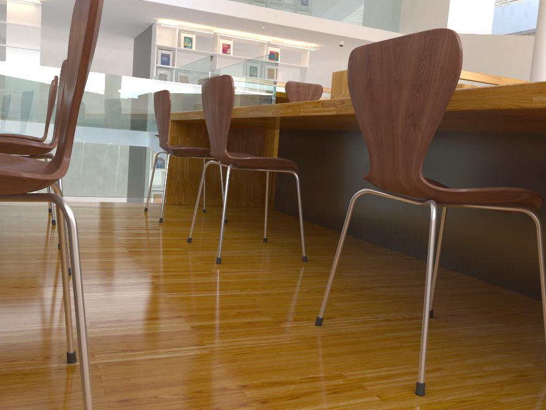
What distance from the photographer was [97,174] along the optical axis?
3.54m

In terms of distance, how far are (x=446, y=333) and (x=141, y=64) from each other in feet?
32.4

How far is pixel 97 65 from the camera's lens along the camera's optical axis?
42.0 feet

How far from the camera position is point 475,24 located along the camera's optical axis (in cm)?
862

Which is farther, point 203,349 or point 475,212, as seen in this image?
point 475,212

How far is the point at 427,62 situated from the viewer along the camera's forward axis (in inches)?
41.9

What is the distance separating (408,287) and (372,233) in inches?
34.5

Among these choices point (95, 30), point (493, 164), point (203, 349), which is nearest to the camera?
point (95, 30)

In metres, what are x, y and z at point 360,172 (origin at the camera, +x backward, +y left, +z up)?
(-2.88, -0.46, 0.17)

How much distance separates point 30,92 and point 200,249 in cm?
173

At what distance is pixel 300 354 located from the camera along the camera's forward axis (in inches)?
47.8

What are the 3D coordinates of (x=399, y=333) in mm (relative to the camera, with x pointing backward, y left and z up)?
(-1406, -323, -328)

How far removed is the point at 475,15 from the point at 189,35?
467cm

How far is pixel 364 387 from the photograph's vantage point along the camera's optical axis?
1069 mm

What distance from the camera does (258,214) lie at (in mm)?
3582

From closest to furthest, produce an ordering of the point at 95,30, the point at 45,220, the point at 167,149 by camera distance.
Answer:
the point at 95,30 → the point at 45,220 → the point at 167,149

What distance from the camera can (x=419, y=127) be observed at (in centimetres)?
111

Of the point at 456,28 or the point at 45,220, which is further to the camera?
the point at 456,28

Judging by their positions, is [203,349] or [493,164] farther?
[493,164]

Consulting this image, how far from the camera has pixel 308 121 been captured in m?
2.28

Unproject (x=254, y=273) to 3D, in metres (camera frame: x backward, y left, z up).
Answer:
(-1.94, 0.06, -0.24)

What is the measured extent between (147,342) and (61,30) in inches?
439

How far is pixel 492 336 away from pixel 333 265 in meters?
0.47
